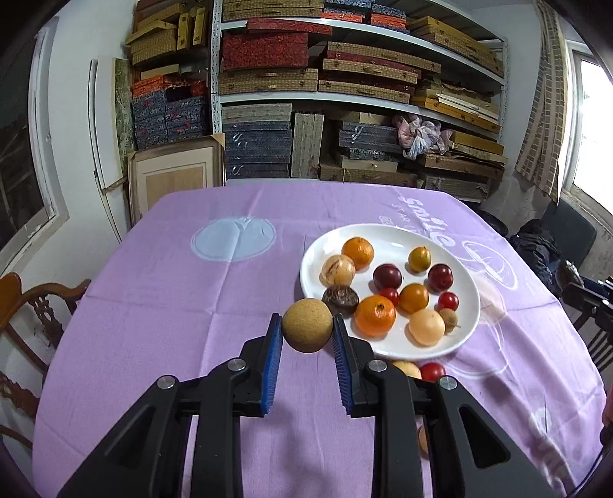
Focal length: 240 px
Input: relative to the purple cloth at x=163, y=310, is the white plate at x=392, y=243 left or right in the picture?
Output: right
Input: In this photo, which way must the white plate at x=392, y=243 travel vertically to reach the small tan round fruit at x=307, y=320: up or down?
Output: down
Input: Does the small tan round fruit at x=307, y=320 lie closer to the camera than the white plate at x=392, y=243, or farther from it?
Output: closer
Input: is the small tan round fruit at x=307, y=320 more than 0.01 m across
Output: yes
Input: The purple cloth at x=163, y=310 is fixed in place. Closer to the camera or farther from it: which way does the small tan round fruit at x=307, y=320 have to go to reach it?
Output: farther
Input: in this photo, which way does the small tan round fruit at x=307, y=320 have to slide to end up at the purple cloth at x=163, y=310: right or left?
Output: left
